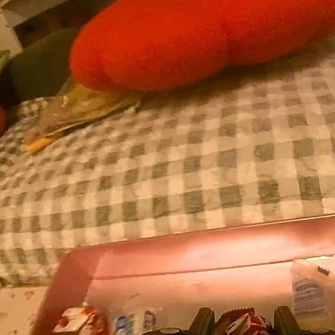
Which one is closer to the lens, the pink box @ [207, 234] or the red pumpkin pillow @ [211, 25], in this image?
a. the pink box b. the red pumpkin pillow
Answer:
a
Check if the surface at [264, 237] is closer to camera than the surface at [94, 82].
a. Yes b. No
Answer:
a
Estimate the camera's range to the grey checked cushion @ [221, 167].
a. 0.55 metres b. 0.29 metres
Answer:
b
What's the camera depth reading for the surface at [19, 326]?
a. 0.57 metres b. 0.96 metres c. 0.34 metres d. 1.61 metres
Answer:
c
